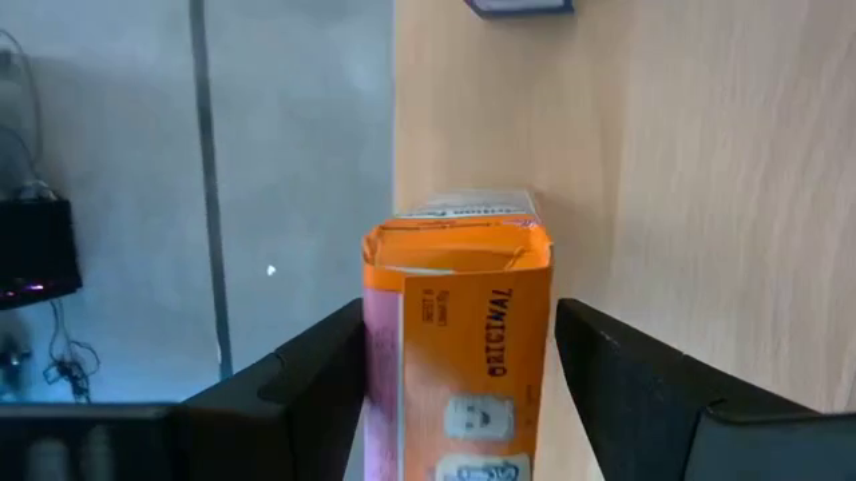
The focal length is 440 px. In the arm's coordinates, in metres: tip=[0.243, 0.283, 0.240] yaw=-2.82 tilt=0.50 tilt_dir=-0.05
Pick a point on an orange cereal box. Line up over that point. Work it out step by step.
Orange cereal box: pixel (462, 361)
Going straight down, the gripper lands at: (470, 319)
Gap right in the image ≈ 0.010 m
Gap up in the image ≈ 0.003 m
Image right, in the arm's axes = (cos(yaw), sin(yaw)) = (cos(-2.82), sin(-2.82)) = (-0.949, -0.316)
Image up, in the arm's axes = (-sin(yaw), cos(yaw)) = (0.316, -0.949)
Move = gap right · image right + gap up · image up = 0.010 · (-0.949, -0.316) + 0.003 · (0.316, -0.949) = (-0.009, -0.006) m
Goal = tip + move = (0.243, 0.283) + (-0.009, -0.006) = (0.234, 0.277) m
Distance to move = √((-0.009)² + (-0.006)²) = 0.011 m
Lined up to begin with (within 0.02 m)? 0.011 < 0.02, so yes
